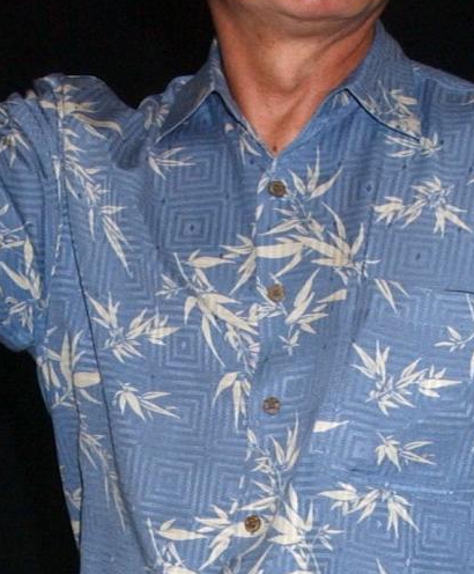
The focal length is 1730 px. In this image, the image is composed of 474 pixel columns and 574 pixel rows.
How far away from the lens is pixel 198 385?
1.50m

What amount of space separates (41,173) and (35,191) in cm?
2

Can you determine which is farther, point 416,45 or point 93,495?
point 416,45

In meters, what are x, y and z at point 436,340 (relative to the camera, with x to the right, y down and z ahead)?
(0.17, 0.05, 1.48)

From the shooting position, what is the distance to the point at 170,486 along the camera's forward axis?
4.82 feet

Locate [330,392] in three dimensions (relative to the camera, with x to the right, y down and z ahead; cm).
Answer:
(8, 9, 145)

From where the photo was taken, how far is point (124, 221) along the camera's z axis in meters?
1.61

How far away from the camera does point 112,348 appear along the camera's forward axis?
1.55m

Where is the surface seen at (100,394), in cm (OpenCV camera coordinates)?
(-12, 10, 156)

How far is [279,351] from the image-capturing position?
1495 millimetres

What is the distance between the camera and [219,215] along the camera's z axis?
159 cm

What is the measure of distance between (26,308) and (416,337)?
1.26 ft

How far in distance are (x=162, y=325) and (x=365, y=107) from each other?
11.0 inches

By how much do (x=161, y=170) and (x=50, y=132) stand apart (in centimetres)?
12

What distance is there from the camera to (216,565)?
1431 millimetres

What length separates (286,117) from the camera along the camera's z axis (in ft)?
5.52

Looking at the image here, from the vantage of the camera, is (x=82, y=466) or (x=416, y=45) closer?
(x=82, y=466)

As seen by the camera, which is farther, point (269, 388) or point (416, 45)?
point (416, 45)

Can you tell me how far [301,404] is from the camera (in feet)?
4.79

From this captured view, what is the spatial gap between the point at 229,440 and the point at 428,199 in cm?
29

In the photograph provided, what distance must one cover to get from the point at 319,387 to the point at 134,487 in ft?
0.59
